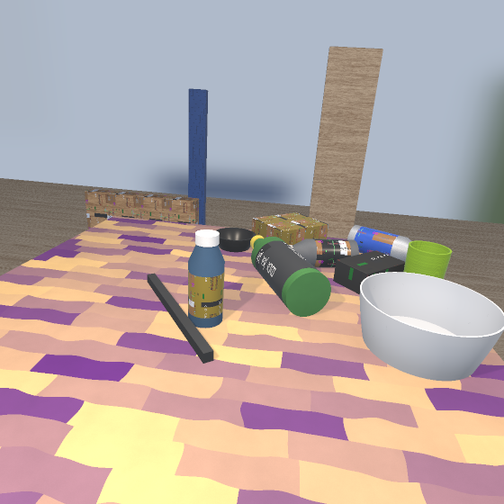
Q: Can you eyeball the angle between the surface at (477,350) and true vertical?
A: 11°
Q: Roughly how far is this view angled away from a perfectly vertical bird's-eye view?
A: 69°
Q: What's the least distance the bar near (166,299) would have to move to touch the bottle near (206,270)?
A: 0.4 cm
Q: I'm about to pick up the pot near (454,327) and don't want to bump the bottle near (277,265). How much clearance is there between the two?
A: 4.4 cm
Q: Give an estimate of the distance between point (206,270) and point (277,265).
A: 13.3 cm
